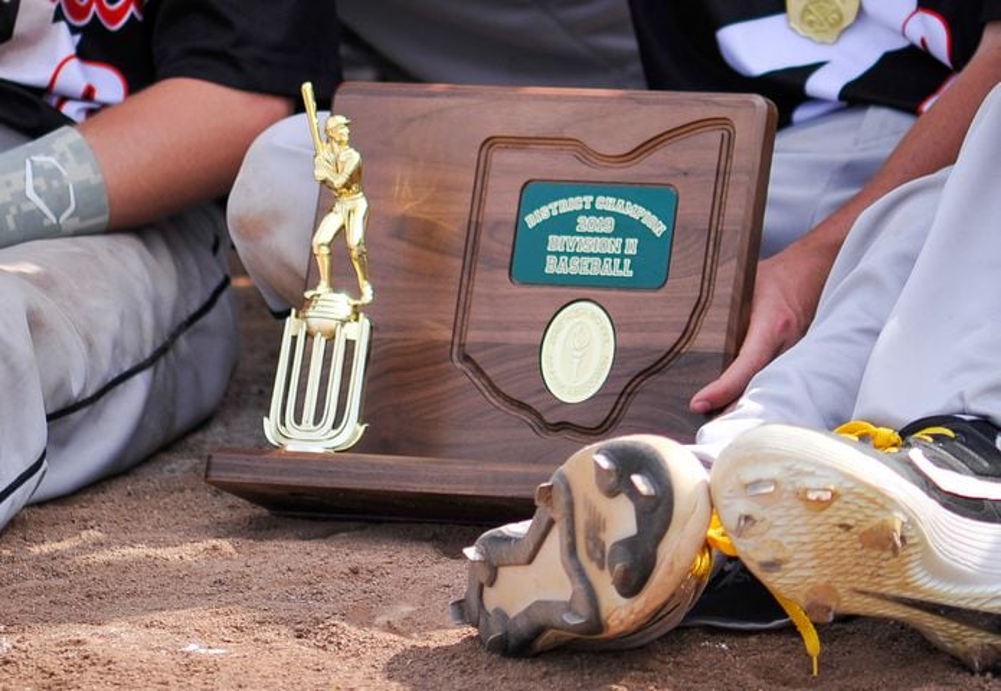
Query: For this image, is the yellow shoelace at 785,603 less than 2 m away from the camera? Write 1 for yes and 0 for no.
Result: 1
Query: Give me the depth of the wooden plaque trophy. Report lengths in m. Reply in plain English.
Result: The depth is 1.98 m.
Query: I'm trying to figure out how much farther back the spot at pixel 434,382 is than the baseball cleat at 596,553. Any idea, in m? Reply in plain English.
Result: 0.49 m, approximately.
